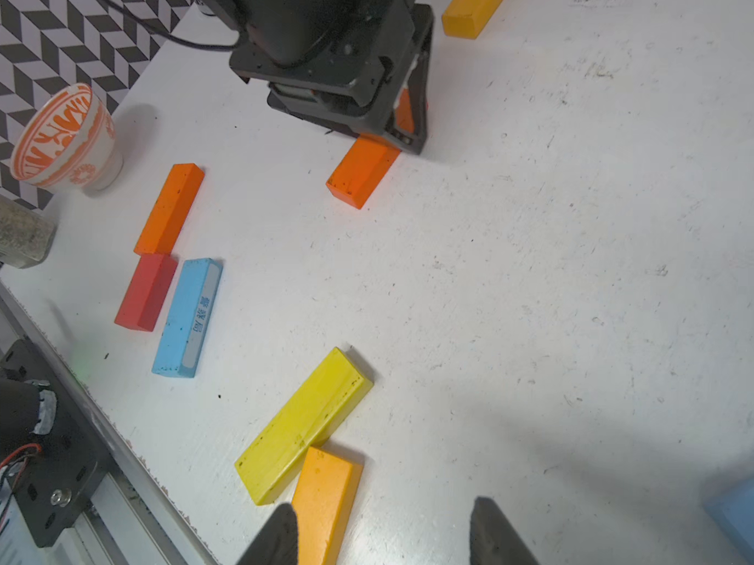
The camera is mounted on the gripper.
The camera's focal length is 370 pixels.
<question>Right or left: which way to slide the gripper toward the yellow block at pixel column 303, row 426?</question>
<answer>Left</answer>
<question>How far the fingers are from the amber block at pixel column 327, row 517? Roughly is fine.</question>
<answer>About 99 mm</answer>
<question>How far away does the yellow block at pixel column 303, row 426 sit from the point where this was shot? Roughly is fine.</question>
<answer>About 204 mm</answer>
